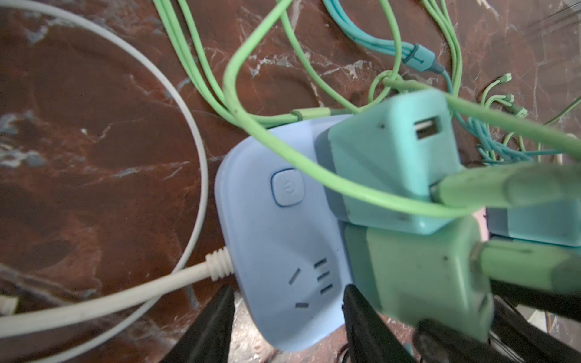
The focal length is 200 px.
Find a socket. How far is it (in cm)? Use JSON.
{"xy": [276, 226], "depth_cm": 8.9}
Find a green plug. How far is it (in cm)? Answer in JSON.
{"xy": [418, 276], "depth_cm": 7.3}
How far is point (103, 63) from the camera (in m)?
0.090
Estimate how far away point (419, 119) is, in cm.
6.1
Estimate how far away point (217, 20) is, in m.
0.111
